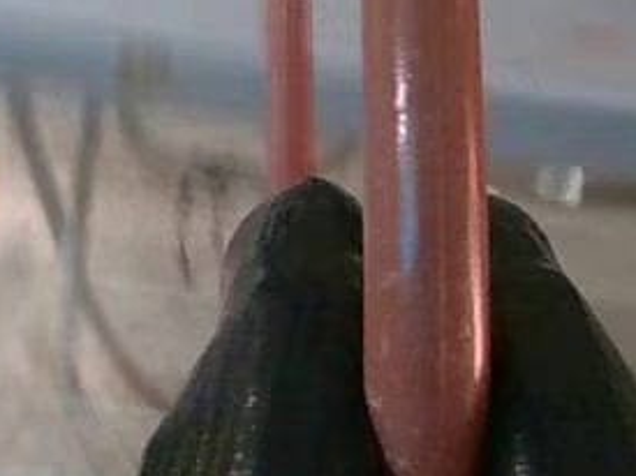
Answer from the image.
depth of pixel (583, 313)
0.071 m

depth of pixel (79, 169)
1.021 m

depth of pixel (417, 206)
0.065 m

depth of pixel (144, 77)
0.515 m

